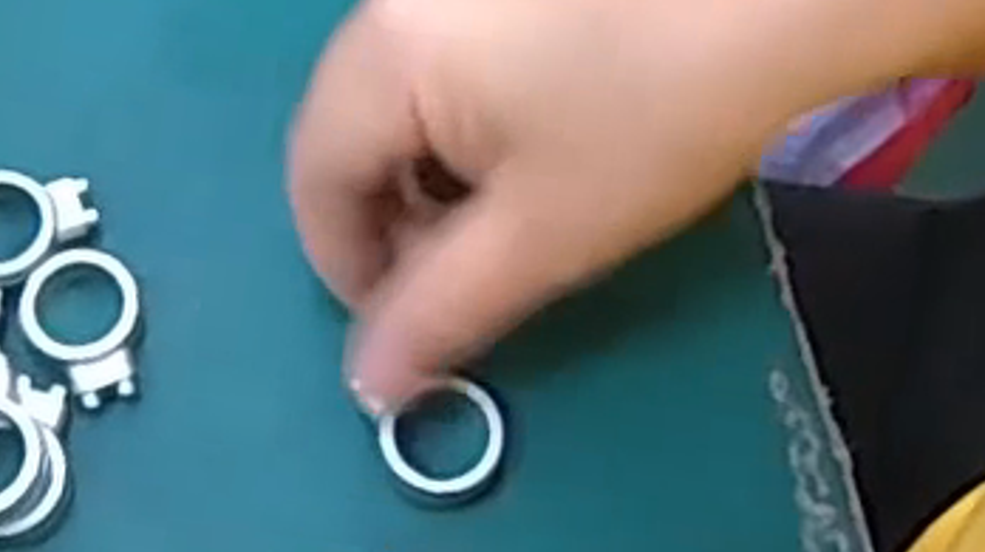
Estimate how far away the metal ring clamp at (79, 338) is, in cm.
35.3
